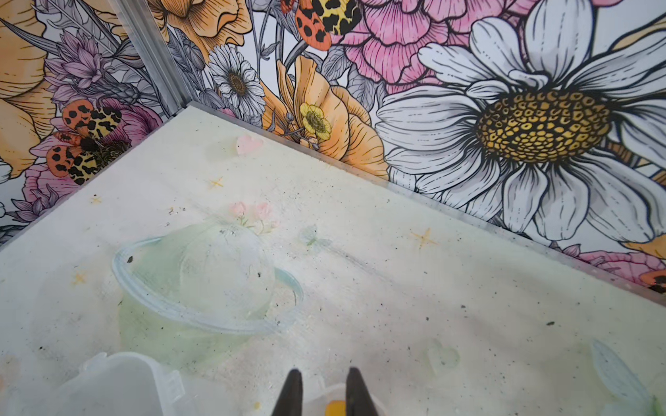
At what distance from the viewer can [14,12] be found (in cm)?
37.0

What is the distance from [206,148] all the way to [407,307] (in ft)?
1.365

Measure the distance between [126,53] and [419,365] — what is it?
67.0 cm

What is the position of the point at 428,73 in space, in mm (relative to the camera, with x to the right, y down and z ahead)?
(103, -136, 309)

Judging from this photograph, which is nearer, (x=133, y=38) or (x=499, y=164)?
(x=499, y=164)

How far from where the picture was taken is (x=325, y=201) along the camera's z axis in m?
0.401

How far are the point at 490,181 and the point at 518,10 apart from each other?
17.1 centimetres

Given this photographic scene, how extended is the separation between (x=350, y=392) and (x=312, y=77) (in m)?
0.392

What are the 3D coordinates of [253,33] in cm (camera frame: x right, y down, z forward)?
(-11.8, -23.6, 40.2)

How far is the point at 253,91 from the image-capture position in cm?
48.2

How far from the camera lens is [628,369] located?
0.265 meters

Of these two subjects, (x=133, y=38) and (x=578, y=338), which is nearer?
(x=578, y=338)

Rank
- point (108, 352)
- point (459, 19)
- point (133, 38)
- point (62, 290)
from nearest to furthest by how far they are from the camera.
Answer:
1. point (459, 19)
2. point (108, 352)
3. point (62, 290)
4. point (133, 38)

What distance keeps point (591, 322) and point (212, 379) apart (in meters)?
0.412

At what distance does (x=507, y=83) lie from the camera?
275mm

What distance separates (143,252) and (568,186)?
0.533 m

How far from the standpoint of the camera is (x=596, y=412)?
0.245 m

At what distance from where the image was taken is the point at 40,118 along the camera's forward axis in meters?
0.421

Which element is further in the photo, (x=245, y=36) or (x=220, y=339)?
(x=245, y=36)

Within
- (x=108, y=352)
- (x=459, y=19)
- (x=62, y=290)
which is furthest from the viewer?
(x=62, y=290)

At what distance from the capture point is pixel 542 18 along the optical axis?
0.234m

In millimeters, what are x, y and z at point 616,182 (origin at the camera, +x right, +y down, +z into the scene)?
(280, -22, 279)

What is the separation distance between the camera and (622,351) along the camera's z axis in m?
0.275
